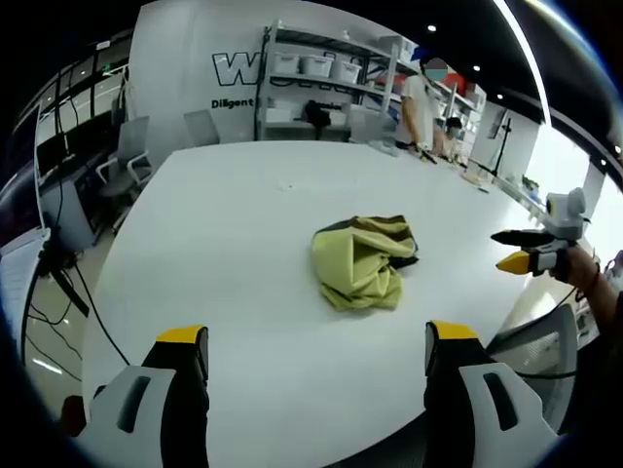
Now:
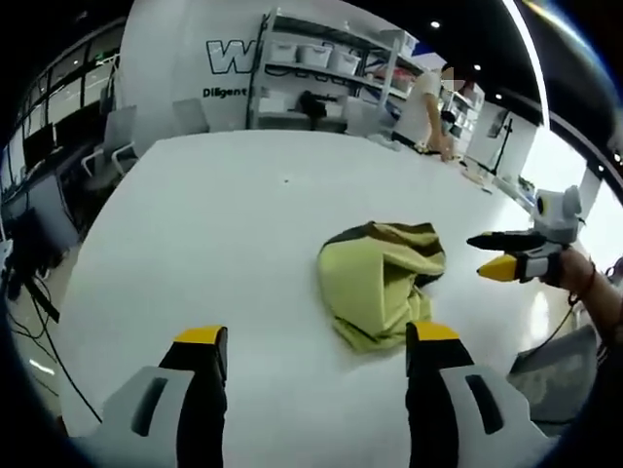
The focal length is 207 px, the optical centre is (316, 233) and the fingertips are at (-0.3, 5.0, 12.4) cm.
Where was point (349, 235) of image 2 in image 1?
[337, 226]
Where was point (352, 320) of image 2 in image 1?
[333, 285]
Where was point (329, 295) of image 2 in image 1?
[317, 269]
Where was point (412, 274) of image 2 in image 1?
[382, 253]
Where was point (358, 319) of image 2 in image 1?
[337, 284]
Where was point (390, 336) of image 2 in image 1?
[361, 298]
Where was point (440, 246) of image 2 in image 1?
[410, 232]
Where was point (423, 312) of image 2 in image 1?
[393, 284]
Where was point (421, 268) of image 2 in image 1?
[389, 248]
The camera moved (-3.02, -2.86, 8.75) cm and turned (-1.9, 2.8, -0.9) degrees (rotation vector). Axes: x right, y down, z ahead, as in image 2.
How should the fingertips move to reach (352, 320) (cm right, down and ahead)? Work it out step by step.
Same point in image 1: (333, 285)
Lens distortion: too large to triangulate
Depth ≈ 20.1 cm
Right of the camera ≈ 3.8 cm
Down from the camera ≈ 9.1 cm
Offset = (right, down, depth) - fingertips = (3.8, 9.1, 20.1) - (-0.3, 5.0, 12.4) = (4.1, 4.1, 7.7) cm
Would closing now pinch that exact spot? no
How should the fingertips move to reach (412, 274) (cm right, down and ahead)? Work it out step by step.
Same point in image 1: (382, 253)
Lens distortion: too large to triangulate
Depth ≈ 22.9 cm
Right of the camera ≈ 11.7 cm
Down from the camera ≈ 5.0 cm
Offset = (right, down, depth) - fingertips = (11.7, 5.0, 22.9) - (-0.3, 5.0, 12.4) = (12.0, 0.0, 10.5) cm
Would closing now pinch that exact spot? no
